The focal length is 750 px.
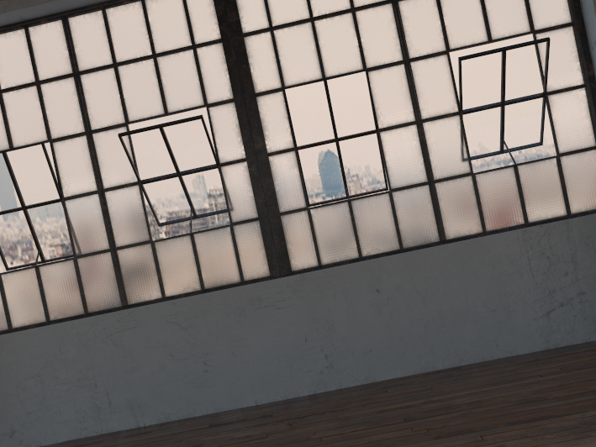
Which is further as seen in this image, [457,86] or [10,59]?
[457,86]

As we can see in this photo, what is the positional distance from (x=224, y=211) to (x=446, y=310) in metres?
1.88

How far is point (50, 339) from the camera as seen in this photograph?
5.55m

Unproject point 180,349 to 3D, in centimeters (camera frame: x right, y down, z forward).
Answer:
(-88, 94, 549)

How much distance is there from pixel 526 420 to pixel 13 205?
4.02 meters

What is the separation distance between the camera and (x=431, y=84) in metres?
5.53

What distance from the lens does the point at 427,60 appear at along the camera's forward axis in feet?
18.2

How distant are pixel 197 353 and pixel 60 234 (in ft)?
4.67

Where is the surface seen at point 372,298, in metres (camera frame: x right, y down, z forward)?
(0.55, 0.55, 5.42)

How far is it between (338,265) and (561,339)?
1.68 m

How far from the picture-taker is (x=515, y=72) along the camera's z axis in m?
5.32

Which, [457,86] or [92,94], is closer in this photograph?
[92,94]

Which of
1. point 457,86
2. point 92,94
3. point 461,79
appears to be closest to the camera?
point 461,79

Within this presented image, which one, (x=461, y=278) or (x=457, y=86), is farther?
(x=457, y=86)

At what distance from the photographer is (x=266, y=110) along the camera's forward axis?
5589 millimetres

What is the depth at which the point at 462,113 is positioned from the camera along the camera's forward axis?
5495 mm

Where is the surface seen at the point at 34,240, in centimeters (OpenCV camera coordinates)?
(-204, 13, 574)

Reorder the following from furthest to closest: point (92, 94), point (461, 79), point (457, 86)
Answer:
point (457, 86)
point (92, 94)
point (461, 79)

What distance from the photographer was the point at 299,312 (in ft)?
17.9

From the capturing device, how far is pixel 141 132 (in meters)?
5.32

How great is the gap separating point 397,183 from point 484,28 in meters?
1.27

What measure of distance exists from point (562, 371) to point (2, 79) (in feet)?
14.8

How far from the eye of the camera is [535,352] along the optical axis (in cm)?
532
